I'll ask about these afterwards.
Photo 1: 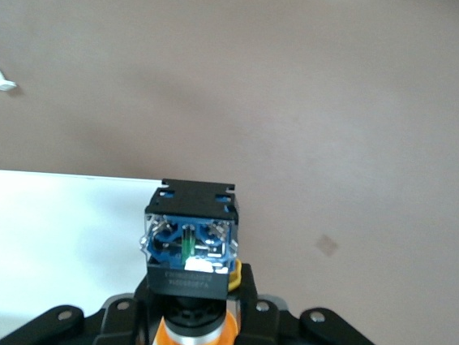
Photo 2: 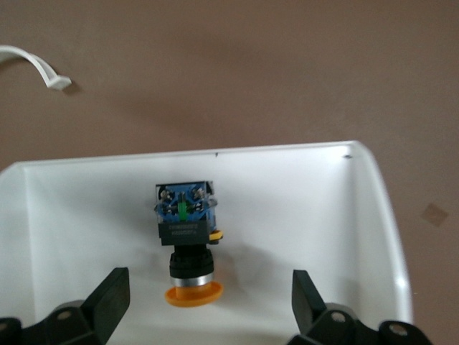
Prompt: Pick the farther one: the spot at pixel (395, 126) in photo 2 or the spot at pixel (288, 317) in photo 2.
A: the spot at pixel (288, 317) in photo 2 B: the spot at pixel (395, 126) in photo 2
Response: B: the spot at pixel (395, 126) in photo 2

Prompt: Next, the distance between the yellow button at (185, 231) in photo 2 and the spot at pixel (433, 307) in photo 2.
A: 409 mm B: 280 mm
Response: A: 409 mm

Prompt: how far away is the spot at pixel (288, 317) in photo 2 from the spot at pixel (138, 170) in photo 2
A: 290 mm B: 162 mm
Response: B: 162 mm

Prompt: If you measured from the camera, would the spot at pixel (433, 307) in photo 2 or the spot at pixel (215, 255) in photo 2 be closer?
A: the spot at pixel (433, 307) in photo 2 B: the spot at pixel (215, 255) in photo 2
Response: B: the spot at pixel (215, 255) in photo 2

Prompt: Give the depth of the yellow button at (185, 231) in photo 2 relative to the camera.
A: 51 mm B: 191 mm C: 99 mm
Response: B: 191 mm

